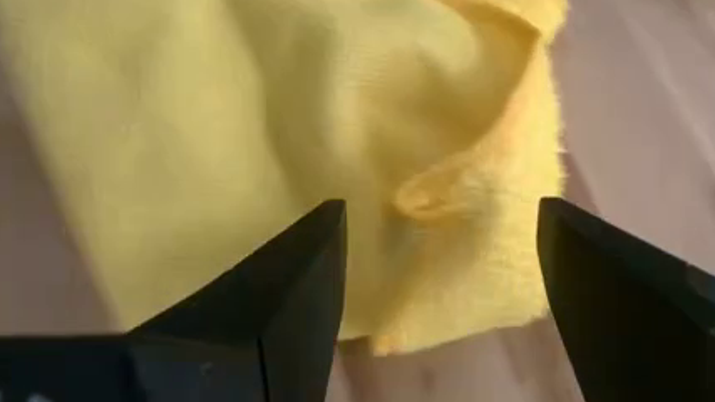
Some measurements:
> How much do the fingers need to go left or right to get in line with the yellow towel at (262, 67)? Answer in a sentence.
For the fingers to line up with the yellow towel at (262, 67), the hand should shift 52 millimeters to the left.
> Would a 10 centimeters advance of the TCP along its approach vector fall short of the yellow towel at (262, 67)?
Nope
